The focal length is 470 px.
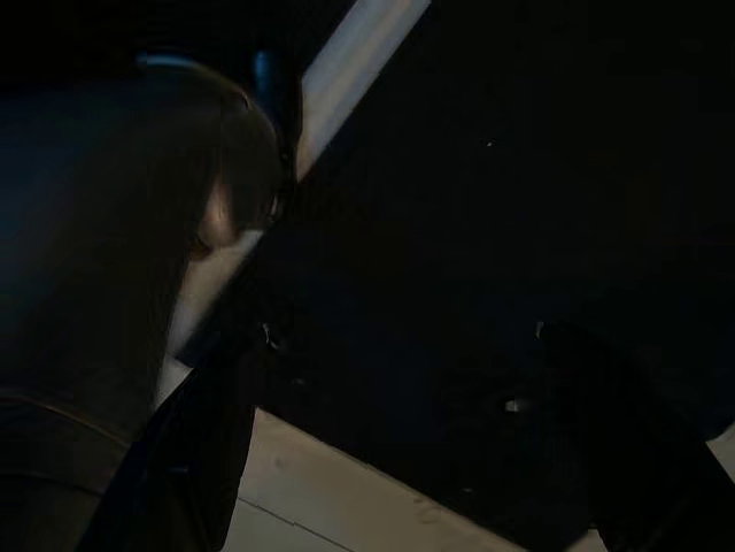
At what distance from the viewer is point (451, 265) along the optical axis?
24.35 inches

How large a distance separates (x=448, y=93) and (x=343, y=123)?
0.426 ft

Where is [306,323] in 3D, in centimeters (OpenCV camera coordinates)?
(-8.6, 7.3, 65.4)

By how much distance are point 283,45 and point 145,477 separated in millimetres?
563

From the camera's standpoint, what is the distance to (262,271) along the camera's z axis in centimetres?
62.6

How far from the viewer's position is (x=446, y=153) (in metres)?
0.576

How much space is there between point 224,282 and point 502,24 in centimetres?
46.4

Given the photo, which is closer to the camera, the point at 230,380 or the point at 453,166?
the point at 230,380

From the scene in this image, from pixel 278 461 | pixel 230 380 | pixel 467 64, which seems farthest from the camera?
pixel 278 461

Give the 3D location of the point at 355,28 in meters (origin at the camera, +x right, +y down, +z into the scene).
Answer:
(-0.014, -0.282, 0.538)

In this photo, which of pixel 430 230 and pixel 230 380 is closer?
pixel 230 380

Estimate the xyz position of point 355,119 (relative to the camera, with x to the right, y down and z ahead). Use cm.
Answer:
(-1.5, -18.6, 56.7)

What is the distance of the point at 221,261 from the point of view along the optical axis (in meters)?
0.613

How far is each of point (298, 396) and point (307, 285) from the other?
0.184m

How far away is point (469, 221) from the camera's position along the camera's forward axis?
1.970 ft

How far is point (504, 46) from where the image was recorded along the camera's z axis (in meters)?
0.533

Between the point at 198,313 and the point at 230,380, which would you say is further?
the point at 198,313

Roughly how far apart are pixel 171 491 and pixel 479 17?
1.898 feet

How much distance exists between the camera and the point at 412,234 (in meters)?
0.607

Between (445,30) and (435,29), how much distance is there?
0.035ft

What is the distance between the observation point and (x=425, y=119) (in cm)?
56.4

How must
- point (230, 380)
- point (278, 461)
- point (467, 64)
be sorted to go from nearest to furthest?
point (230, 380) → point (467, 64) → point (278, 461)

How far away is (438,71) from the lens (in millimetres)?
546
